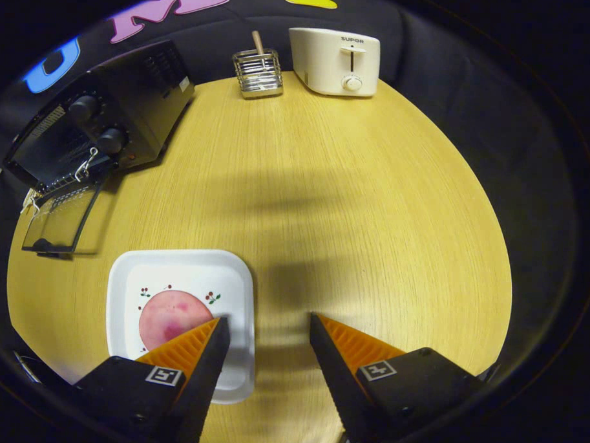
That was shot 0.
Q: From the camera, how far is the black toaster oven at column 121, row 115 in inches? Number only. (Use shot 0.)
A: 5.3
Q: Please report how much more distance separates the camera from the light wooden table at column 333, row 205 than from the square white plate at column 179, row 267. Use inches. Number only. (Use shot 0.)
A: 1.4
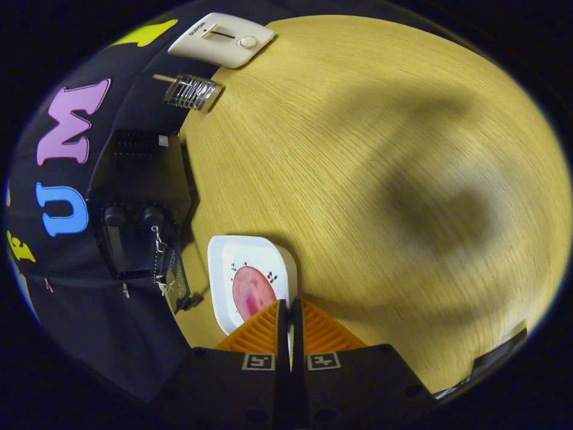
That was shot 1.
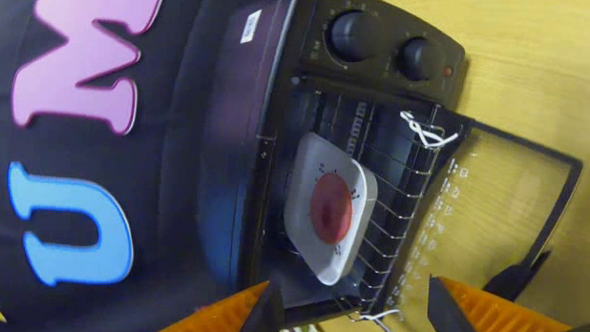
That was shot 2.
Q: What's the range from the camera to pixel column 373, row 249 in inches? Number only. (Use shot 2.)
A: 11.1
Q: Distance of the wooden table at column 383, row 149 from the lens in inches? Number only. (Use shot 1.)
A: 4.9
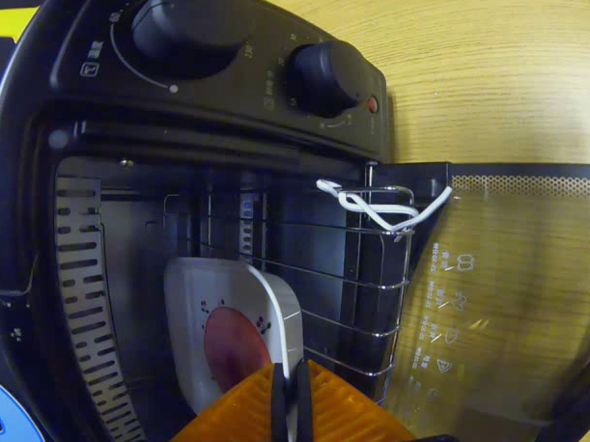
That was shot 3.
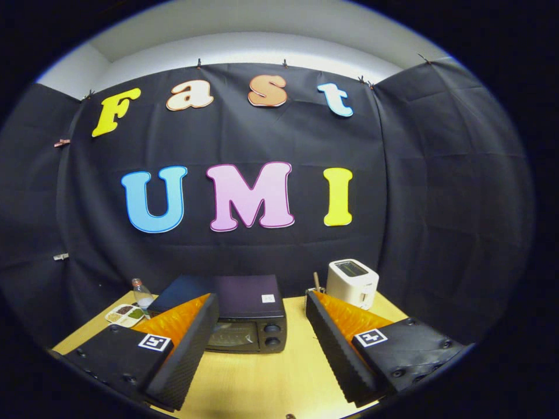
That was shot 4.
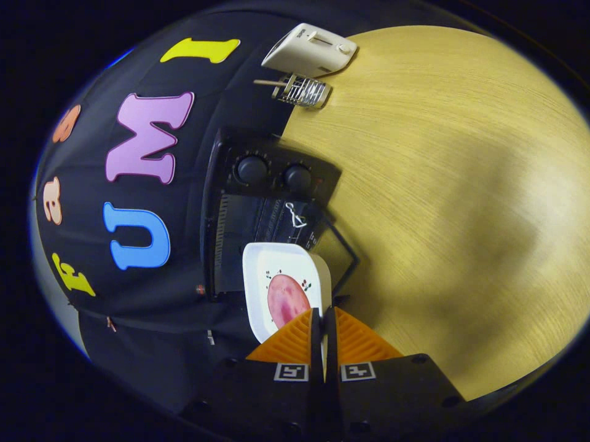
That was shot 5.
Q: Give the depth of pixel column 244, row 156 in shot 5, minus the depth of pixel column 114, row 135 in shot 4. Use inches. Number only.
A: -13.7
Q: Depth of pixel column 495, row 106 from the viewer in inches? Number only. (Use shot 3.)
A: 5.3
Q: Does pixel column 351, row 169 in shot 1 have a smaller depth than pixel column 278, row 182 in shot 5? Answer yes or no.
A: yes
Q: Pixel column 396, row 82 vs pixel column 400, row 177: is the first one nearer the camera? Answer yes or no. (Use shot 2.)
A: yes
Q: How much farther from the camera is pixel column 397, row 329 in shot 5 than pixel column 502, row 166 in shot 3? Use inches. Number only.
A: 2.0
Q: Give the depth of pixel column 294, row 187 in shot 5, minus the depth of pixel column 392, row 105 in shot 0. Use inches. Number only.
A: -2.1
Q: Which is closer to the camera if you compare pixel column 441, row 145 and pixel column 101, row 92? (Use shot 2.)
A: pixel column 441, row 145
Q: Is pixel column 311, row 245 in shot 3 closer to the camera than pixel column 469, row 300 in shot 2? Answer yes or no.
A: no
